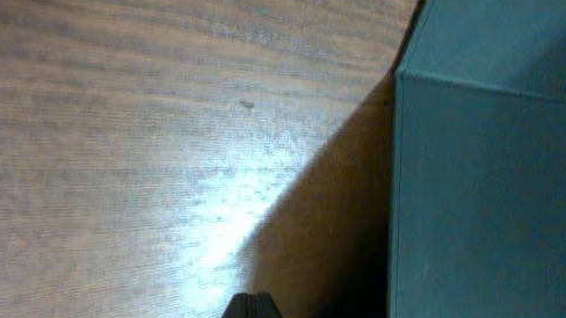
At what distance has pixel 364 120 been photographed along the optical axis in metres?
0.177

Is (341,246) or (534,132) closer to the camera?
(341,246)

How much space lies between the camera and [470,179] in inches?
7.95

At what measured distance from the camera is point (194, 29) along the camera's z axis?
0.120m

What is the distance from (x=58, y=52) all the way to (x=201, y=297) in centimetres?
12.2

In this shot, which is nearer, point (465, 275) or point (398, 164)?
point (398, 164)

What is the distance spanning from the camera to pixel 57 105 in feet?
0.355

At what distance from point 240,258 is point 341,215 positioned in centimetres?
5.9

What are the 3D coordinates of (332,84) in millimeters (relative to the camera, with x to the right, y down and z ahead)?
(20, -30, 157)

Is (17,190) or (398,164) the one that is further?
(398,164)

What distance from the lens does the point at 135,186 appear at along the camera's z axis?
130 millimetres

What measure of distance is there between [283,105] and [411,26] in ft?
0.219

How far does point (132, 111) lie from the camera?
119mm

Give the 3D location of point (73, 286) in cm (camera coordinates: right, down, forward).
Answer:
(-8.1, 4.9, 13.7)

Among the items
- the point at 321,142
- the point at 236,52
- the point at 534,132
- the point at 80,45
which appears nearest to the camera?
the point at 80,45

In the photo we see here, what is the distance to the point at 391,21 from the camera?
16.2cm

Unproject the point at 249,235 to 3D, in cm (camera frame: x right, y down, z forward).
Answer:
(-1.6, 3.5, 17.2)

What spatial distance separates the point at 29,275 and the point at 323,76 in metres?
0.133

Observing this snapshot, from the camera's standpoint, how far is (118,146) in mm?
121

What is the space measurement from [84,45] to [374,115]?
0.124 meters

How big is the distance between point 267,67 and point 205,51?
2.4 centimetres

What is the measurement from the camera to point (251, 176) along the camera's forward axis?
156mm

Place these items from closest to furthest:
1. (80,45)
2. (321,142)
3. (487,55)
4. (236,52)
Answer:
(80,45)
(236,52)
(321,142)
(487,55)
